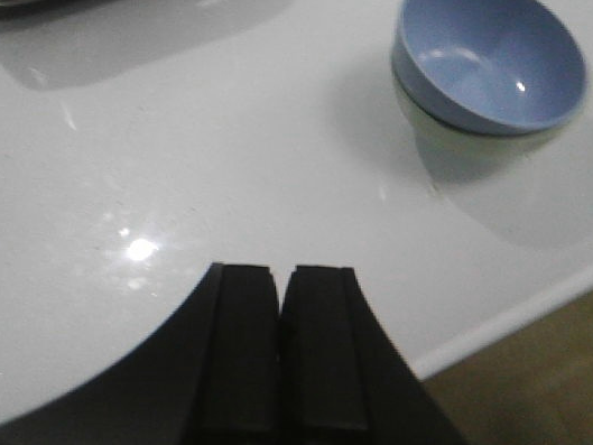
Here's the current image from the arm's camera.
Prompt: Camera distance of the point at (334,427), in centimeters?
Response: Roughly 7.3 centimeters

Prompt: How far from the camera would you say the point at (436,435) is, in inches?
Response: Roughly 2.9 inches

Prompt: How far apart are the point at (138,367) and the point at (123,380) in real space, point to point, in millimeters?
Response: Roughly 3 millimeters

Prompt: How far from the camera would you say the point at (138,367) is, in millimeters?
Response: Roughly 78 millimeters

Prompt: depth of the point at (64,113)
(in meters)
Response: Roughly 0.447 meters

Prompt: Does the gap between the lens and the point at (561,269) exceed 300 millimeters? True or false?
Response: True

